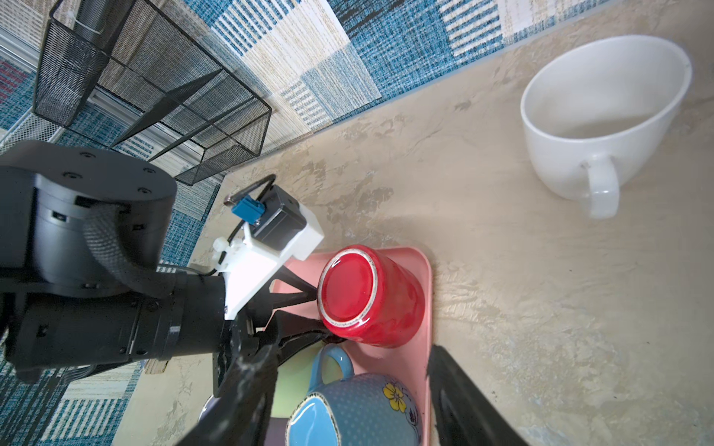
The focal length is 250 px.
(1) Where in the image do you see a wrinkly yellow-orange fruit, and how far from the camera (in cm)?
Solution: I can't tell, because I don't see any wrinkly yellow-orange fruit.
